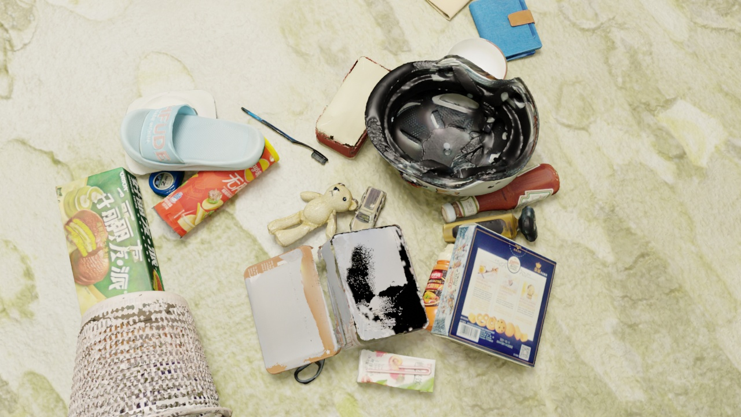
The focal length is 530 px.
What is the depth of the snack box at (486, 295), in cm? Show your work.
Opposite edges: (511, 240), (481, 351)
Physical size parallel to the image plane ~ 18.3 cm
Size in pixels = sqrt((511 - 481)**2 + (351 - 240)**2) = 115 px
Distance = focal length * physical size / size in pixels = 530 * 18.3 / 115 = 84.3 cm
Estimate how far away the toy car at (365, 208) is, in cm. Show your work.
Opposite edges: (374, 187), (354, 231)
Physical size parallel to the image plane ~ 8.3 cm
Size in pixels = sqrt((374 - 354)**2 + (231 - 187)**2) = 48 px
Distance = focal length * physical size / size in pixels = 530 * 8.3 / 48 = 91.6 cm
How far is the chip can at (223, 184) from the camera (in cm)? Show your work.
Opposite edges: (166, 223), (269, 142)
Physical size parallel to the image plane ~ 22.3 cm
Size in pixels = sqrt((269 - 166)**2 + (223 - 142)**2) = 131 px
Distance = focal length * physical size / size in pixels = 530 * 22.3 / 131 = 90.2 cm
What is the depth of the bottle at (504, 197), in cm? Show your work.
Opposite edges: (444, 221), (558, 175)
Physical size parallel to the image plane ~ 21.2 cm
Size in pixels = sqrt((558 - 444)**2 + (221 - 175)**2) = 123 px
Distance = focal length * physical size / size in pixels = 530 * 21.2 / 123 = 91.3 cm
